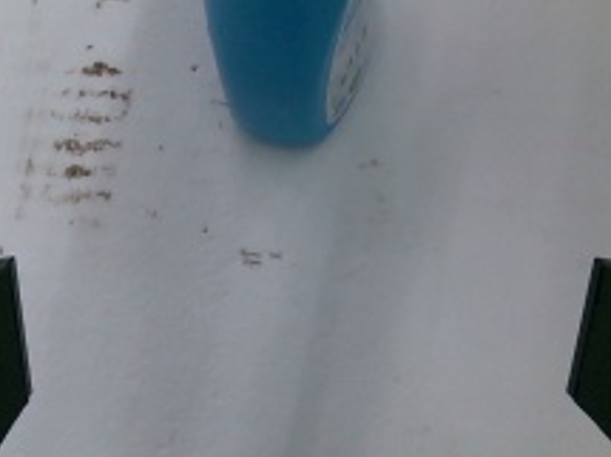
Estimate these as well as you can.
I want the one farther from the camera, the surface at (376, 293) or the bottle near (291, 29).

surface at (376, 293)

distance the surface at (376, 293) and the bottle near (291, 29)
I need it in centimeters.

10.4

What distance is the surface at (225, 248) from the camera at? I need it in centimeters.

24.1

